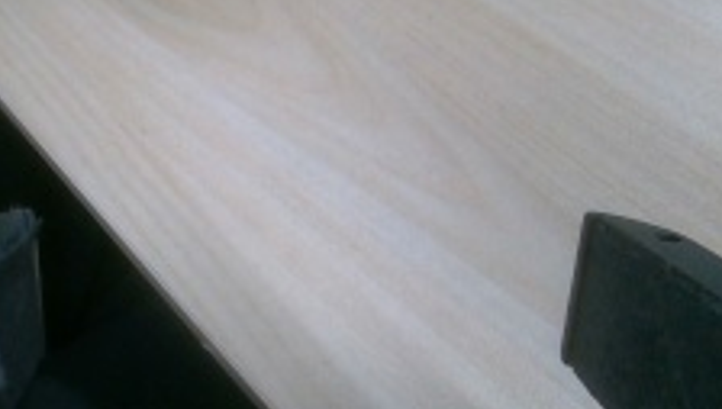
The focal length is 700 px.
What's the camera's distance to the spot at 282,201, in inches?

6.3 in.

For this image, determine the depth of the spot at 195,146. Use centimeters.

16.6 cm.

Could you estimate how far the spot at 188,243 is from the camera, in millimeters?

153 mm.

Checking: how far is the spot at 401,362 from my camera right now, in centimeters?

14.1 cm.

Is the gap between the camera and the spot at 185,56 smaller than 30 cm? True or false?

True.

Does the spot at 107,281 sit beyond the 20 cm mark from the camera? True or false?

True.

